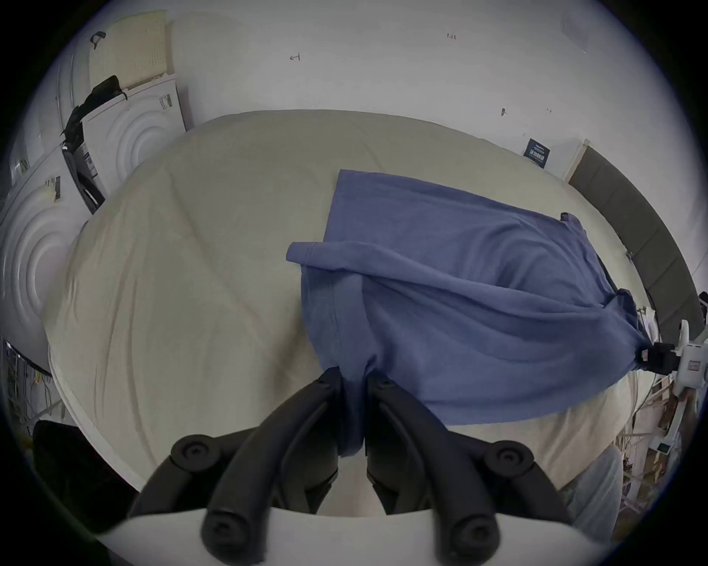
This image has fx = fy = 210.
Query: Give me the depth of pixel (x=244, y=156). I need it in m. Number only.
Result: 0.333
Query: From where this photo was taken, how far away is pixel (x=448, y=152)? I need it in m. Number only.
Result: 0.426
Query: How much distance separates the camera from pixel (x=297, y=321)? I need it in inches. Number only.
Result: 6.6
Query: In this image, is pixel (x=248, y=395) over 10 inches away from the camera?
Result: no
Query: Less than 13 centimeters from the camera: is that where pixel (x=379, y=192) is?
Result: no
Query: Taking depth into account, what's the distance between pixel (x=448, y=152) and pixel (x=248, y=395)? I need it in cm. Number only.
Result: 60.2
